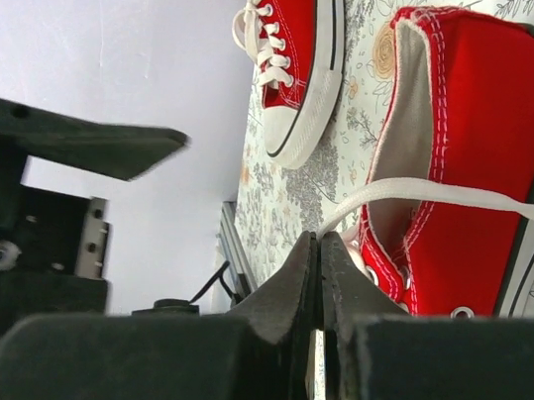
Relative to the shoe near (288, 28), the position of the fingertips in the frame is lower.
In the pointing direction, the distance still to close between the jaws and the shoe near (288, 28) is 23.8 centimeters.
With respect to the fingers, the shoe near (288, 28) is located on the left.
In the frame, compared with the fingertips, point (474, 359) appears lower.
